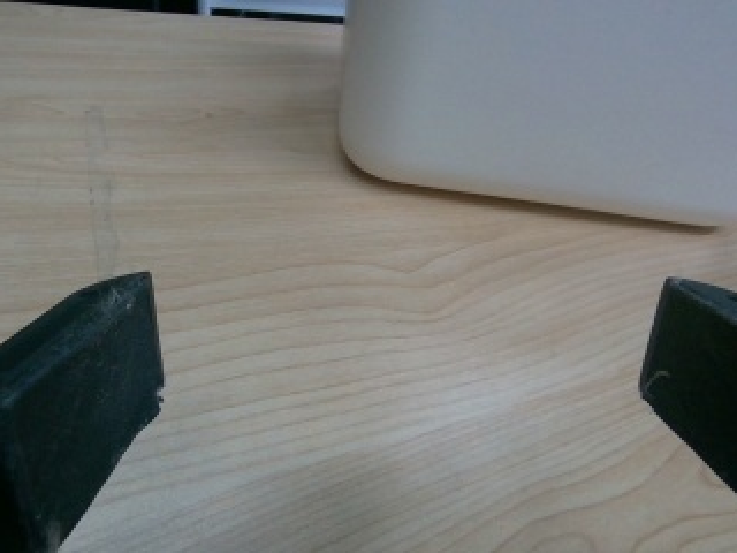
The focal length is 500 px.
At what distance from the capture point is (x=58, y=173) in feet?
0.744

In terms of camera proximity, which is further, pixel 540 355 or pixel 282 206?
pixel 282 206

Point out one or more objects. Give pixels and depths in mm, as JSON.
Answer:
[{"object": "bin wall", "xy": [581, 104], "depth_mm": 226}]

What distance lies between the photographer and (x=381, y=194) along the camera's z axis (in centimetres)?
26.4

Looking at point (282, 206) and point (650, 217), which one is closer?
point (282, 206)

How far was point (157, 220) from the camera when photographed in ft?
0.702

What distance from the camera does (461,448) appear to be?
158mm

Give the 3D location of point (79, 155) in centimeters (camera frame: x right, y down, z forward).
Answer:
(-14.2, -5.9, 24.0)

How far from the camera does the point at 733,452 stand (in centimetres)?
7.3

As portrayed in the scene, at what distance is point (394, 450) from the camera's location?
0.153m

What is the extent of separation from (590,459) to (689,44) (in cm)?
17.3

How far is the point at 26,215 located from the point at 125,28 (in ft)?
0.824

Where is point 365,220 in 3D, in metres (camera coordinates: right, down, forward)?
(-0.002, -0.027, 0.242)

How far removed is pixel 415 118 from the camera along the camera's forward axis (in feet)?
0.756

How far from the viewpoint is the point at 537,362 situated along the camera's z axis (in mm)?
192

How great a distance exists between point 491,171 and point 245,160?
0.420 ft

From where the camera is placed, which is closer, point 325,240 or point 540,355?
point 540,355

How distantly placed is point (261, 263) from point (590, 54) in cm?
16.2
